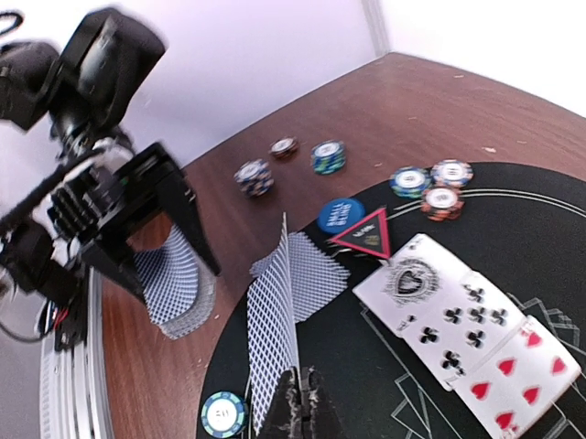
Determine whether the spot at [415, 394] is positioned at a distance of less than 300 mm from the camera. Return a boolean.
True

Which of the two, the spot at [195, 381] or the blue small-blind disc at pixel [341, 215], is further from the camera? Answer in a sentence.
Between the spot at [195, 381] and the blue small-blind disc at pixel [341, 215], the more distant from the lens is the blue small-blind disc at pixel [341, 215].

Identify the one closer to the camera: the spot at [307, 146] or the red triangle marker at pixel [365, 234]. Answer in a sentence.
Between the spot at [307, 146] and the red triangle marker at pixel [365, 234], the one that comes first in depth is the red triangle marker at pixel [365, 234].

What is the distance between the camera and the spot at [550, 200]? Answer in a sentence.
In camera coordinates, the spot at [550, 200] has a depth of 240 mm.

What's the z-distance of the spot at [37, 118] from the camera? Answer in a sentence.
The spot at [37, 118] appears at a camera distance of 180 mm.

depth from camera for the spot at [537, 253]
Answer in a sentence.
The camera is separated from the spot at [537, 253] by 215 mm.

What's the camera's distance to the spot at [209, 32]? Answer in a sentence.
The estimated depth of the spot at [209, 32] from the camera is 473 mm.

What is the true 3D distance from the blue small-blind disc at pixel [341, 215] to the red triangle marker at pixel [365, 234]? Answer in a sentence.
From the blue small-blind disc at pixel [341, 215] to the red triangle marker at pixel [365, 234] it is 44 mm.

